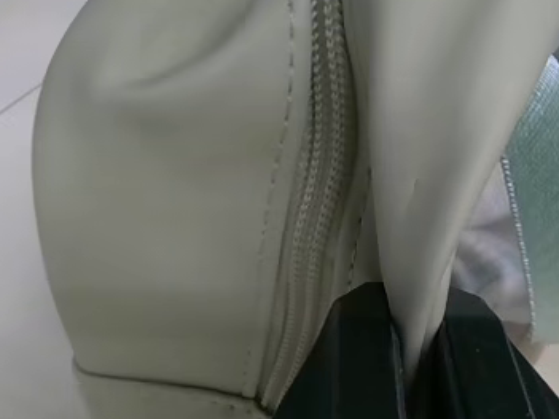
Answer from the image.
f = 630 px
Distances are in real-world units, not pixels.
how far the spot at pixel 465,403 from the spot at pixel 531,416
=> 0.7cm
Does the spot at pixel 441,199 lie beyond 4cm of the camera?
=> Yes
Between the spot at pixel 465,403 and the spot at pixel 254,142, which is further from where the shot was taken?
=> The spot at pixel 254,142
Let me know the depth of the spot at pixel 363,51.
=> 9.0cm
